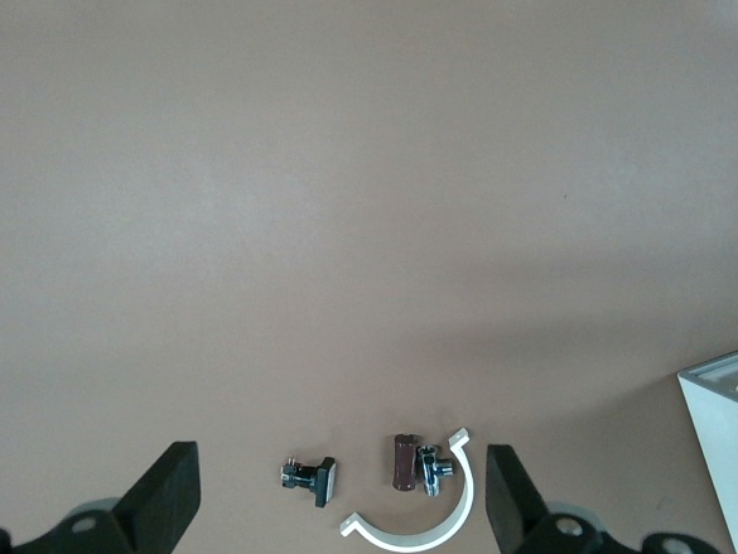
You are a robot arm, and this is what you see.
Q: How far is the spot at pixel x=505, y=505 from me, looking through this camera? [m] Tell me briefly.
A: Depth: 0.125 m.
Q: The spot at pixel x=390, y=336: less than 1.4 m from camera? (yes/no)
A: Yes
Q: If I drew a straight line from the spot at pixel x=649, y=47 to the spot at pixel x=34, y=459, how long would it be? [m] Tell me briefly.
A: Best guess: 0.896 m.
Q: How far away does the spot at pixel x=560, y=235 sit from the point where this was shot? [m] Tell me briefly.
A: About 0.579 m from the camera.
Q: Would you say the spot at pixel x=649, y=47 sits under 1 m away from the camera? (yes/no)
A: Yes
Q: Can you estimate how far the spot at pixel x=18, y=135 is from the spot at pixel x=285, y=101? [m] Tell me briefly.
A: Around 0.318 m.
